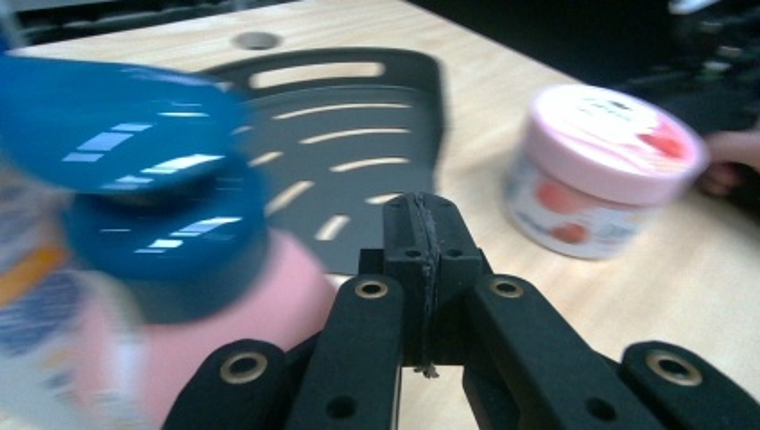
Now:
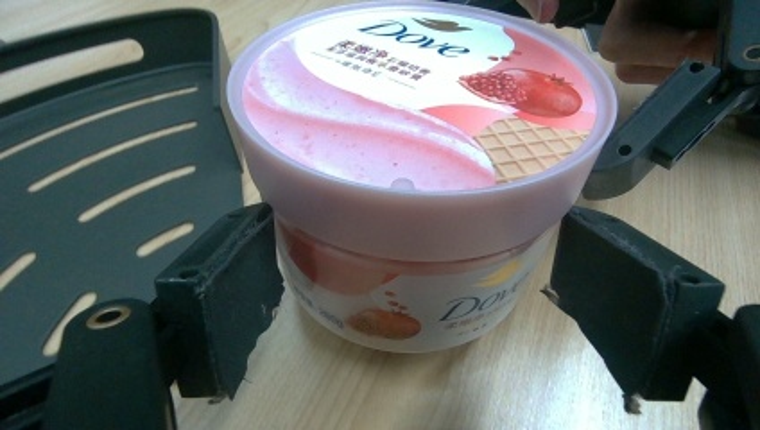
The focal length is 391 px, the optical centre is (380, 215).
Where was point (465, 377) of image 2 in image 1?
hidden
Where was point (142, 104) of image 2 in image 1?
[370, 107]
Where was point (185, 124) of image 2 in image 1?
[401, 129]
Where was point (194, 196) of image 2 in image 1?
[405, 177]
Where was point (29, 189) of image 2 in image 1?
[299, 141]
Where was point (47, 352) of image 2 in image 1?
[320, 239]
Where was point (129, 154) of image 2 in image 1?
[362, 138]
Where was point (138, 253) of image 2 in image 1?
[366, 201]
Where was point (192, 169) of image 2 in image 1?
[404, 160]
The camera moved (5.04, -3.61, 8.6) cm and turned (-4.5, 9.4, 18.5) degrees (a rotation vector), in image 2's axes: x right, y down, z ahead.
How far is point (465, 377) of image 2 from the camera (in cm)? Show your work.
In image 1: hidden, so can't triangulate
Depth by eye ≈ 13.5 cm
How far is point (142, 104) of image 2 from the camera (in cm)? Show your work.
In image 1: (370, 107)
Lens distortion: small
Without the rotation = (370, 107) rotated by (4.5, -9.4, -18.5) degrees = (264, 90)
Parallax in x = 264 - 142 = 122 px
Pixels from centre = 264 - 380 = -116 px
Depth = (focal length × move right - pixels from centre × move ahead) / parallax = (391 × 5.04 - (-116) × 8.6) / 122 = (1970.64 - (-997.6)) / 122 = 2968.24 / 122 = 24.3 cm
